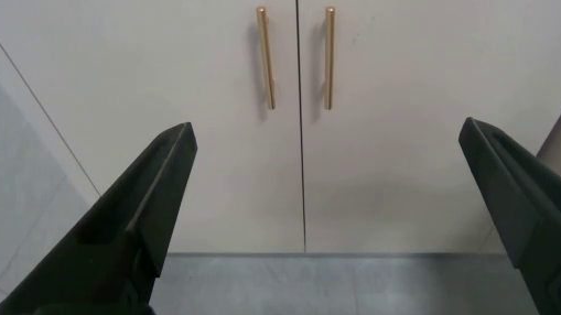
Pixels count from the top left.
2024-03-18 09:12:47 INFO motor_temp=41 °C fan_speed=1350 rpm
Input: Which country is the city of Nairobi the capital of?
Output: Nairobi is the capital of Kenya.
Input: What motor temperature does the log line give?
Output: The log line gives a motor temperature of 41 °C.
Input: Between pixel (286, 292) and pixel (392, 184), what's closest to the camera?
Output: Pixel (392, 184) is nearer.
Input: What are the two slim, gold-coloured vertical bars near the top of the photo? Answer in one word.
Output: Handles
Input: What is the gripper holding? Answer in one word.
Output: Nothing
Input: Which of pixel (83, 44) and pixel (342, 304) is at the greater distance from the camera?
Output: My answer is pixel (342, 304).
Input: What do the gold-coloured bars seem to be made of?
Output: They seem to be made of metal, perhaps brass.
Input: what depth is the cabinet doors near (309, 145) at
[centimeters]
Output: Around 55.2 centimetres.
